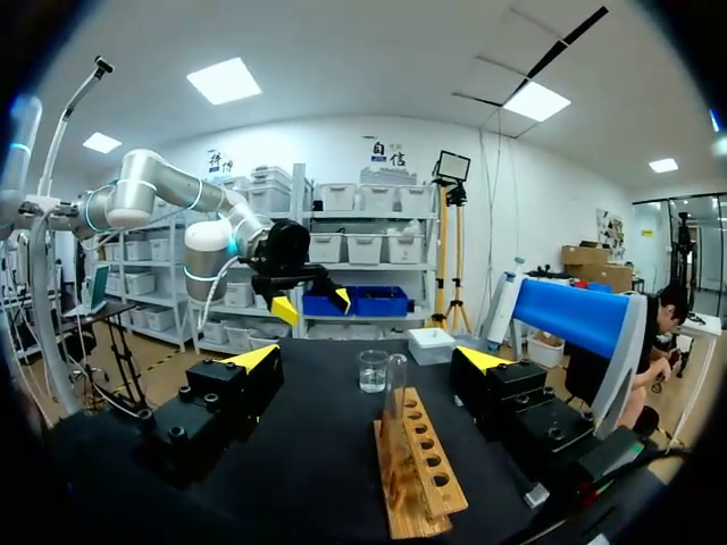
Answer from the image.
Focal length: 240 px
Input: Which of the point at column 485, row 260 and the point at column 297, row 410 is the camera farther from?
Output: the point at column 485, row 260
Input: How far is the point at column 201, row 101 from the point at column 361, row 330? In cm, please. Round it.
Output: 296 cm
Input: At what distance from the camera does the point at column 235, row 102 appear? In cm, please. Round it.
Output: 184 cm
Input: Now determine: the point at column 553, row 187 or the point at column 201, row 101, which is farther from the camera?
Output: the point at column 553, row 187
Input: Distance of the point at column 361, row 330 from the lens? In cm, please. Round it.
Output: 218 cm
